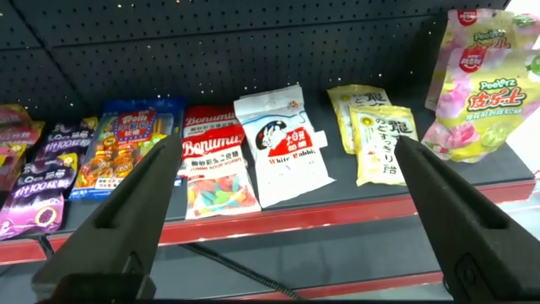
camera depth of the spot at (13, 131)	57.9cm
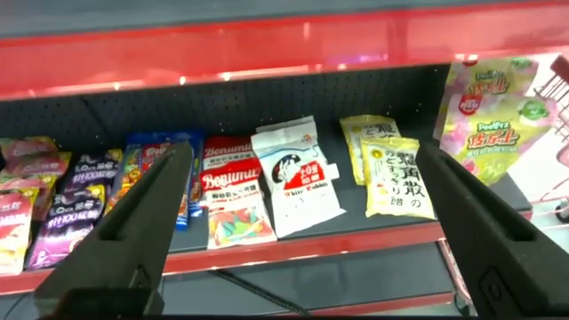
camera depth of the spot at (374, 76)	62.6cm
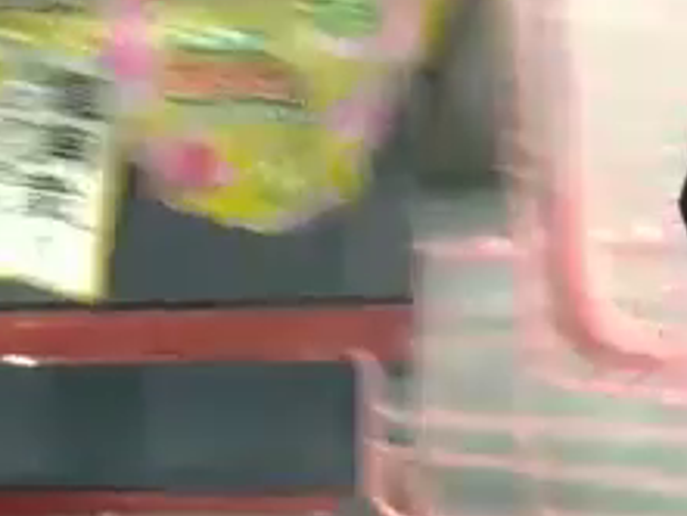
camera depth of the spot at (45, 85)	64.2cm
